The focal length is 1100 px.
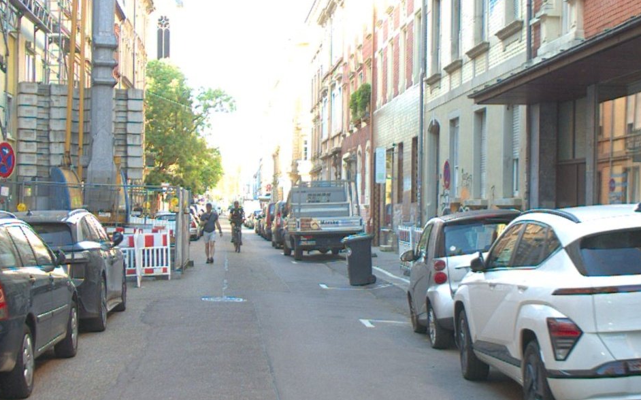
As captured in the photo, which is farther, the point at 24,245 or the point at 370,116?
the point at 370,116

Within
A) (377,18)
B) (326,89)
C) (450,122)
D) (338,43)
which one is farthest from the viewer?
(326,89)

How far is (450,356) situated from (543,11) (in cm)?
1017

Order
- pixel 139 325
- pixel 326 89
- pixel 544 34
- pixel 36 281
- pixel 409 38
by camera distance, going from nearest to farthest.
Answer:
pixel 36 281 → pixel 139 325 → pixel 544 34 → pixel 409 38 → pixel 326 89

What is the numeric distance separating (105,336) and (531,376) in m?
6.37

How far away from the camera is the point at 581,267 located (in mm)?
7684

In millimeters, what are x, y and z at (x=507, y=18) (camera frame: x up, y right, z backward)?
(3749, 4077, -23924)

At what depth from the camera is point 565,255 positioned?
26.1 ft

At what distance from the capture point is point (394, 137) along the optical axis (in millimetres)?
40396

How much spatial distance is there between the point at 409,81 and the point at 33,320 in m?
28.8

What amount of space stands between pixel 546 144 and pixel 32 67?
58.9ft

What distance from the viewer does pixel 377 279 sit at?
24284 millimetres

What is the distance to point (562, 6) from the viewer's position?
20.4 m

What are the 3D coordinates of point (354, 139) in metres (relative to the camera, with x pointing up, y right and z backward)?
(2.79, 1.66, -53.17)

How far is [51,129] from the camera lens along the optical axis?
28003 millimetres

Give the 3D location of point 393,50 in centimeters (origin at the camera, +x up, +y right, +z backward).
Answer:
(540, 279, -4176)

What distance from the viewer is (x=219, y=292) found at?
19556mm

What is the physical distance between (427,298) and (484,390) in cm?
424

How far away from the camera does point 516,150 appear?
23958mm

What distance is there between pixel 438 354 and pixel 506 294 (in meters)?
3.12

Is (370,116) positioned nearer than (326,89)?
Yes

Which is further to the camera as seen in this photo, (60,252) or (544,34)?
(544,34)

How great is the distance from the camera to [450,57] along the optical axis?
99.7 feet
